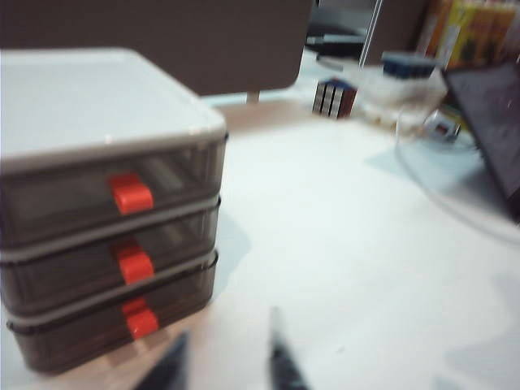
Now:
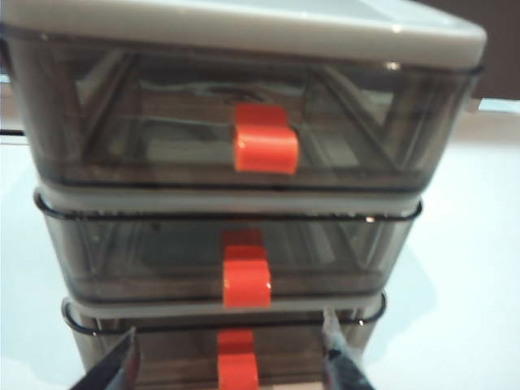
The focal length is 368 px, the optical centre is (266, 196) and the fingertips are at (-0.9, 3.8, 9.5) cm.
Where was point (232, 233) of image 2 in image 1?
[118, 245]
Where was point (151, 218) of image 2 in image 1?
[65, 252]
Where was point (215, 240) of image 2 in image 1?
[109, 251]
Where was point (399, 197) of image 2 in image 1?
[208, 197]
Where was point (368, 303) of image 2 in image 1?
[208, 257]
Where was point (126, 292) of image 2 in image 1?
[53, 302]
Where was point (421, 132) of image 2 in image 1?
[209, 164]
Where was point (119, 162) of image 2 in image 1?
[41, 225]
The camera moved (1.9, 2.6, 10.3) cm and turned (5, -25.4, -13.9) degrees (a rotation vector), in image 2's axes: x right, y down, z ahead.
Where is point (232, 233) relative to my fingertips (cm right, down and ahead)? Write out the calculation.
Match in image 1: (118, 245)
Lens distortion: small
Without the rotation = (118, 245) rotated by (-5, 25.4, 13.9) degrees = (276, 258)
Shift in x = 276 - 232 = 44 px
Pixels from centre = 276 - 266 = 10 px
Depth = (focal length · move right - pixels from centre · move ahead) / shift = (368 · 1.9 - 10 · 10.3) / 44 = (699.2 - 103) / 44 = 596.2 / 44 = 13.6 cm
Right of the camera = (x - centre x) · depth / focal length = (232 - 266) · 13.6 / 368 = -1.3 cm
Down from the camera = (y - centre y) · depth / focal length = (233 - 196) · 13.6 / 368 = 1.4 cm
From the fingertips = (right, down, depth) - fingertips = (-1.3, 1.4, 13.6) - (-0.9, 3.8, 9.5) = (-0.4, -2.4, 4.1) cm
Between the fingers? no
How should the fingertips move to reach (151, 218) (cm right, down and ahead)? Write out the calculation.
Match in image 1: (65, 252)
Lens distortion: small
Without the rotation = (65, 252) rotated by (-5, 25.4, 13.9) degrees = (233, 250)
Shift in x = 233 - 151 = 82 px
Pixels from centre = 233 - 266 = -33 px
Depth = (focal length · move right - pixels from centre · move ahead) / shift = (368 · 1.9 - (-33) · 10.3) / 82 = (699.2 - (-339.9)) / 82 = 1039.1 / 82 = 12.7 cm
Right of the camera = (x - centre x) · depth / focal length = (151 - 266) · 12.7 / 368 = -4.0 cm
Down from the camera = (y - centre y) · depth / focal length = (218 - 196) · 12.7 / 368 = 0.8 cm
From the fingertips = (right, down, depth) - fingertips = (-4.0, 0.8, 12.7) - (-0.9, 3.8, 9.5) = (-3.1, -3.0, 3.2) cm
Between the fingers? no
